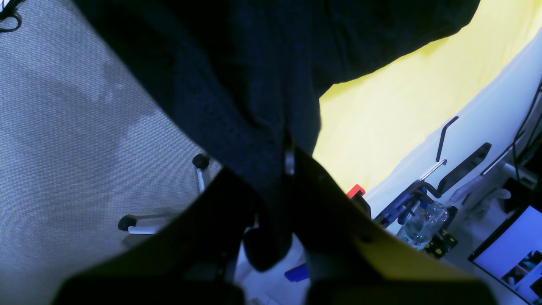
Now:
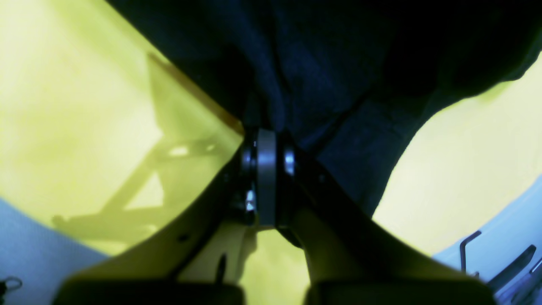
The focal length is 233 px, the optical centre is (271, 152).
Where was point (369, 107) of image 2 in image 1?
out of view
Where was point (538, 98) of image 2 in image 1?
out of view
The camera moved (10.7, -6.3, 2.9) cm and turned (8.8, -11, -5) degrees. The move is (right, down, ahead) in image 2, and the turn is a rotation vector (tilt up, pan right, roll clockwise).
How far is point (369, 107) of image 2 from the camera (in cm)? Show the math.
In image 1: out of view, so can't triangulate
Depth by eye ~ 13.9 cm
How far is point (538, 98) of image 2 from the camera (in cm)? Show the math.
In image 1: out of view, so can't triangulate
Depth by eye ~ 18.1 cm
